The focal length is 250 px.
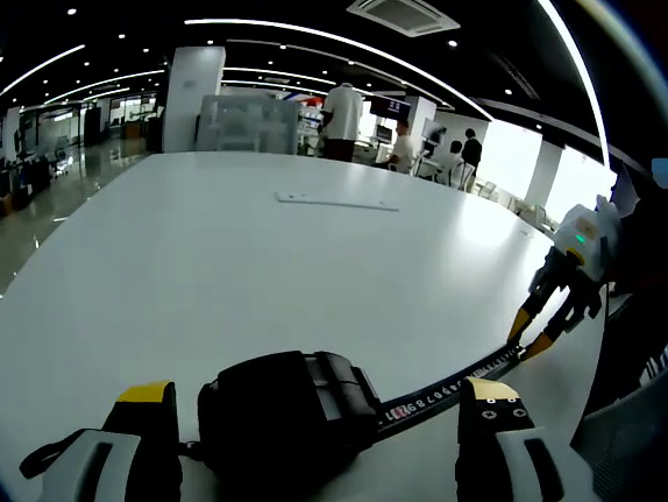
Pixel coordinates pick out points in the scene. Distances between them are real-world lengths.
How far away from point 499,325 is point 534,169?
6.257 metres

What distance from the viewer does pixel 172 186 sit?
0.425 meters

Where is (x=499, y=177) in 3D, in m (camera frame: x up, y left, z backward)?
(1.901, -4.175, -5.009)

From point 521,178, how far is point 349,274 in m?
6.380

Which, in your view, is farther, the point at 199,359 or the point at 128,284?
the point at 128,284

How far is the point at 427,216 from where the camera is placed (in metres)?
0.544

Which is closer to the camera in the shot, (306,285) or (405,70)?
(306,285)

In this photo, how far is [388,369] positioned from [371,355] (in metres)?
0.019

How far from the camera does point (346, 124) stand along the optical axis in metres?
2.302

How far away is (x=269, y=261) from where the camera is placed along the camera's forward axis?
0.276 m

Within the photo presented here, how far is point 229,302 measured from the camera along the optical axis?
0.692 feet

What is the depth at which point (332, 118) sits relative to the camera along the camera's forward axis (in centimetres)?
230.8

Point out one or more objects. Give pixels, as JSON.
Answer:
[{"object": "black tape measure case", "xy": [285, 417]}]

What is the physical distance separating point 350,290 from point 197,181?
0.435 meters

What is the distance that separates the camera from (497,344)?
0.223 m

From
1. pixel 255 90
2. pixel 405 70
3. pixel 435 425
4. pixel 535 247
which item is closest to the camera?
pixel 435 425

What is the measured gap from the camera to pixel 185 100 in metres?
3.007

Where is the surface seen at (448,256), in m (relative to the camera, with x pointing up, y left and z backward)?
(-0.008, -0.191, -0.380)
